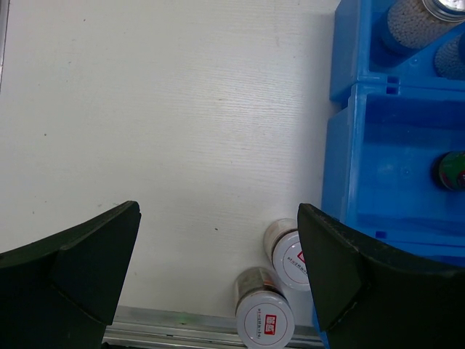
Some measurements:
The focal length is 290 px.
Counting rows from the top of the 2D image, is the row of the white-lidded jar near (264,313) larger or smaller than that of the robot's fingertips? Larger.
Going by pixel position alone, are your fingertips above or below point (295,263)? Above.
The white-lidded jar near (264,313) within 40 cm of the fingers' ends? Yep.
